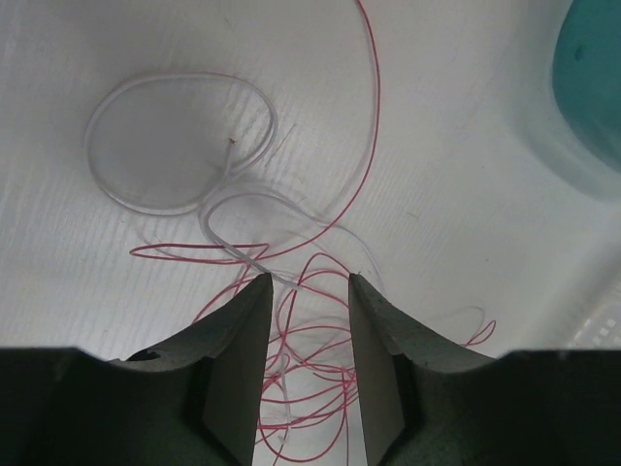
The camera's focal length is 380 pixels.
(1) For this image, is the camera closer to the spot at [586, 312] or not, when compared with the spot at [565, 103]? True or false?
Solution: False
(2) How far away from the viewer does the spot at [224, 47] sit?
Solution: About 15.6 centimetres from the camera.
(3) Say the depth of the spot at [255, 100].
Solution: 17.0 centimetres, roughly.
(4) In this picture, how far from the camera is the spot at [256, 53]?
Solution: 16.2 centimetres, roughly.
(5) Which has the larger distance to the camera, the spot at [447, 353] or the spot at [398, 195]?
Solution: The spot at [398, 195] is deeper.
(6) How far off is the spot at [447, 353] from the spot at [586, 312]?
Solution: I'd say 38.0 centimetres.
